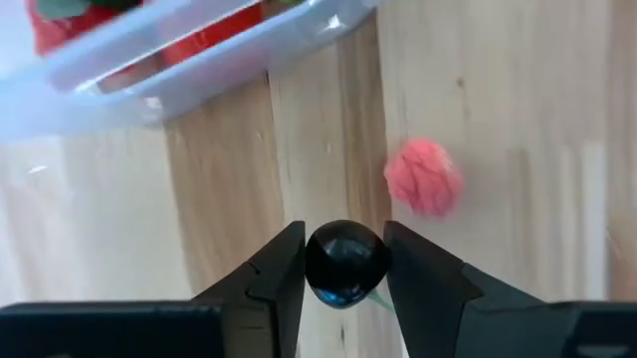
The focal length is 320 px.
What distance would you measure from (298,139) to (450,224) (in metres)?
0.069

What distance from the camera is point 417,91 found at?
0.124 metres

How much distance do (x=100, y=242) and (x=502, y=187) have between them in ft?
0.541

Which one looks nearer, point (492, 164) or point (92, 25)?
point (92, 25)

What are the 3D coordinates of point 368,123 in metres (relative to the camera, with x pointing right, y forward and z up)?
(0.018, 0.125, 0.023)

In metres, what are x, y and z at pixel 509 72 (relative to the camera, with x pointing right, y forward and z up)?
(0.072, 0.123, 0.042)

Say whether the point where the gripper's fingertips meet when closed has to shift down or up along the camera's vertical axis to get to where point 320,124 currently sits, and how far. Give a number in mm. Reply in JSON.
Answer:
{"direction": "up", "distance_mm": 41}

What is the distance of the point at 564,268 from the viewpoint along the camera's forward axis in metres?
0.132

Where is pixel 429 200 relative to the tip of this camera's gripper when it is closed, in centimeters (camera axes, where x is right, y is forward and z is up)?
(2.7, 0.0, 1.3)

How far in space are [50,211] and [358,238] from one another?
12.7 centimetres

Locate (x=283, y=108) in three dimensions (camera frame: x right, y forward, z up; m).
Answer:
(-0.015, 0.124, 0.028)

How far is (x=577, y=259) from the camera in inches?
5.19

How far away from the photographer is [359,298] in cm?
9.6

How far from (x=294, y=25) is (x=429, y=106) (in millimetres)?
60

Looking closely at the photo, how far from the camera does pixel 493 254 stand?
0.130 meters

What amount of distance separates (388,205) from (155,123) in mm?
97

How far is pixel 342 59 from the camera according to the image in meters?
0.122

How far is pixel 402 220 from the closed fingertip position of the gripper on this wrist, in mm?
30

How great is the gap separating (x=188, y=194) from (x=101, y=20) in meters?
0.064

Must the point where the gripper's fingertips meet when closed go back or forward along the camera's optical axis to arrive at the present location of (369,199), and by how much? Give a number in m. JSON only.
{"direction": "forward", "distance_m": 0.018}

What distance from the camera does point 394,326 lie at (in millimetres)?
133

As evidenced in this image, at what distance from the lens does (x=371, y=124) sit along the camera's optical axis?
12.5 cm

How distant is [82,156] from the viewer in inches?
5.01

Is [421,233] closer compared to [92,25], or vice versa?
[92,25]
